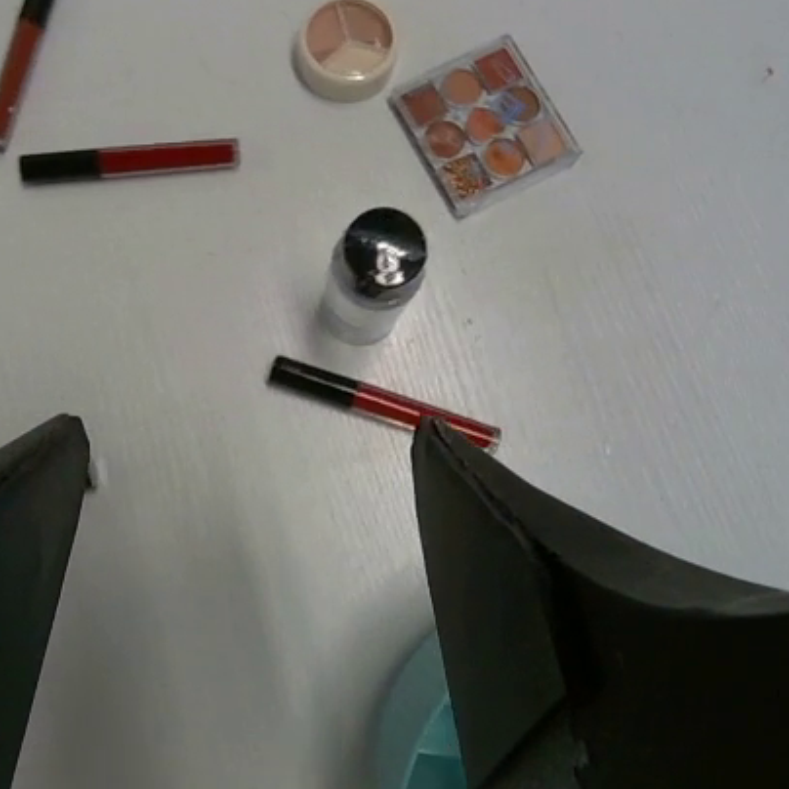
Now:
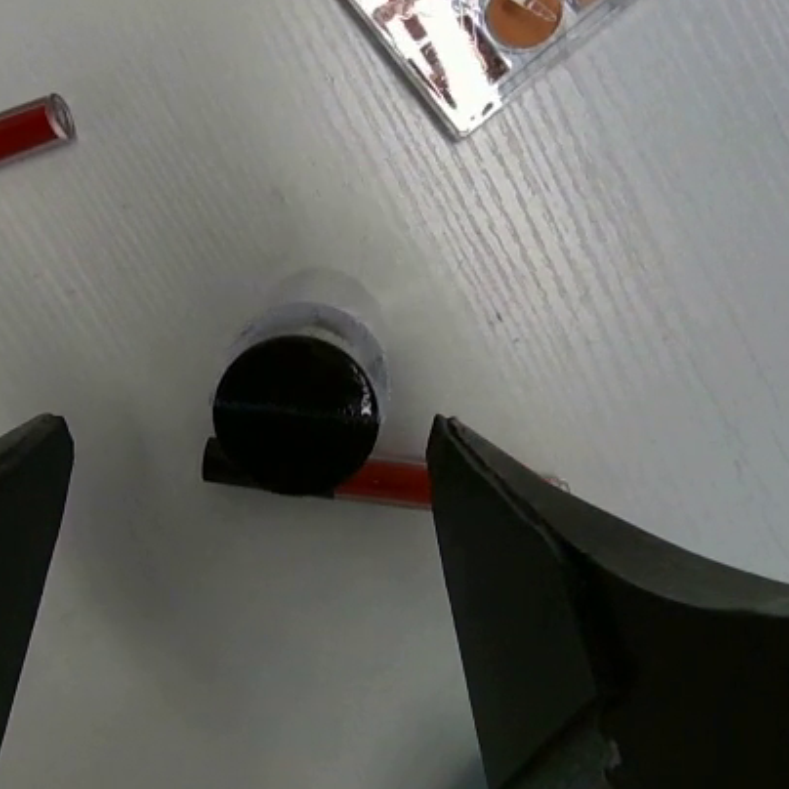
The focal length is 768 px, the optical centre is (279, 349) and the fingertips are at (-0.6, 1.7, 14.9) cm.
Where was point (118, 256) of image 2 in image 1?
[245, 240]
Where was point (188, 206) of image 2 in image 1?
[294, 221]
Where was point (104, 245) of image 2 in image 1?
[238, 232]
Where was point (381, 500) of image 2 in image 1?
[381, 418]
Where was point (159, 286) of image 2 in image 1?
[265, 262]
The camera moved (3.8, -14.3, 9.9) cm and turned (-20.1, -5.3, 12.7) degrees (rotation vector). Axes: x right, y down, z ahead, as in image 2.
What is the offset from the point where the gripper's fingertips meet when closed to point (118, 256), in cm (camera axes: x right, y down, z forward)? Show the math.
Same point in image 1: (245, 240)
Lens distortion: small
Corrected for the turn = (245, 240) rotated by (20.1, 5.3, -12.7) degrees = (258, -56)
Shift in y = -56 - 256 = -312 px
Pixels from centre = -56 - 349 = -405 px
Depth = (focal length · move down - pixels from centre · move ahead) / shift = (768 · (-14.3) - (-405) · 9.9) / (-312) = (-10982.4 - (-4009.5)) / (-312) = -6972.9 / (-312) = 22.3 cm
Right of the camera = (x - centre x) · depth / focal length = (118 - 279) · 22.3 / 768 = -4.7 cm
Down from the camera = (y - centre y) · depth / focal length = (256 - 349) · 22.3 / 768 = -2.7 cm
From the fingertips = (right, down, depth) - fingertips = (-4.7, -2.7, 22.3) - (-0.6, 1.7, 14.9) = (-4.1, -4.4, 7.4) cm
Between the fingers? no
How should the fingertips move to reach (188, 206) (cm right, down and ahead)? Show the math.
Same point in image 1: (294, 221)
Lens distortion: small
Corrected for the turn = (294, 221) rotated by (20.1, 5.3, -12.7) degrees = (307, -95)
Shift in y = -95 - 206 = -301 px
Pixels from centre = -95 - 349 = -444 px
Depth = (focal length · move down - pixels from centre · move ahead) / shift = (768 · (-14.3) - (-444) · 9.9) / (-301) = (-10982.4 - (-4395.6)) / (-301) = -6586.8 / (-301) = 21.9 cm
Right of the camera = (x - centre x) · depth / focal length = (188 - 279) · 21.9 / 768 = -2.6 cm
Down from the camera = (y - centre y) · depth / focal length = (206 - 349) · 21.9 / 768 = -4.1 cm
From the fingertips = (right, down, depth) - fingertips = (-2.6, -4.1, 21.9) - (-0.6, 1.7, 14.9) = (-2.0, -5.8, 7.0) cm
Between the fingers? no
